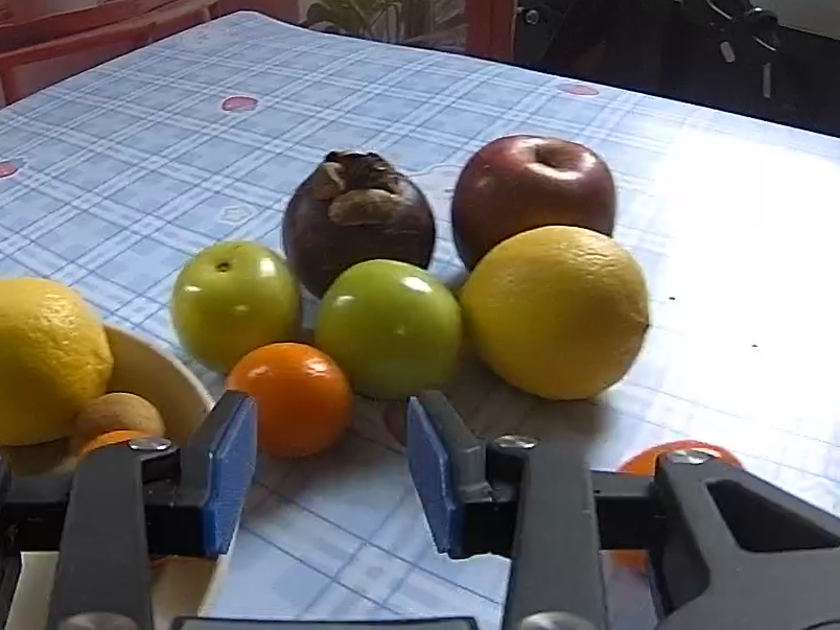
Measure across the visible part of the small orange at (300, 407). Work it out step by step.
Real size ≈ 3.6 cm
Edge pixels: (268, 345), (322, 451)
Apparent size = √((322 - 268)² + (451 - 345)²) = 119 px
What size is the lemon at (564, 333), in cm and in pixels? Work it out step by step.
Real size ≈ 5.6 cm
Edge pixels: (535, 228), (583, 398)
Apparent size = √((583 - 535)² + (398 - 228)²) = 177 px
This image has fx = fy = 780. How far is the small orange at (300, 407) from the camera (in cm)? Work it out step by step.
Depth = focal length × real size / apparent size = 780 × 3.6 / 119 = 23.6 cm
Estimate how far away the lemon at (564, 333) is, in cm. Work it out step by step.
Depth = focal length × real size / apparent size = 780 × 5.6 / 177 = 24.7 cm
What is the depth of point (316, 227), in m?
0.280
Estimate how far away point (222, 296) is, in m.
0.259
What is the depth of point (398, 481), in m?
0.229
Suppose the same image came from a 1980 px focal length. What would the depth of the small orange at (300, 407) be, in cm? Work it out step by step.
Depth = focal length × real size / apparent size = 1980 × 3.6 / 119 = 59.9 cm
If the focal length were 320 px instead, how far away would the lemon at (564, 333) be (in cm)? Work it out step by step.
Depth = focal length × real size / apparent size = 320 × 5.6 / 177 = 10.1 cm
